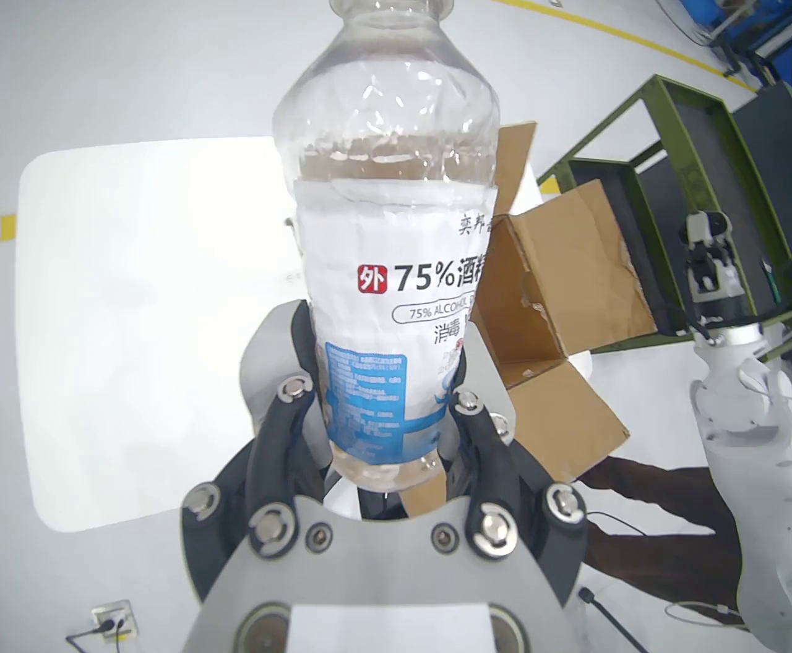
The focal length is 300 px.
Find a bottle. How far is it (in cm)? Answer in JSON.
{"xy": [386, 132], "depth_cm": 6.4}
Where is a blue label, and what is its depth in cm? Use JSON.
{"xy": [367, 393], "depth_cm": 9.5}
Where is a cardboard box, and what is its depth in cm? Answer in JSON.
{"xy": [559, 289], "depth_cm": 40.2}
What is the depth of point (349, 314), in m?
0.08
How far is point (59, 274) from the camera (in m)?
0.41
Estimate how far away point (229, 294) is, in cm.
47.4
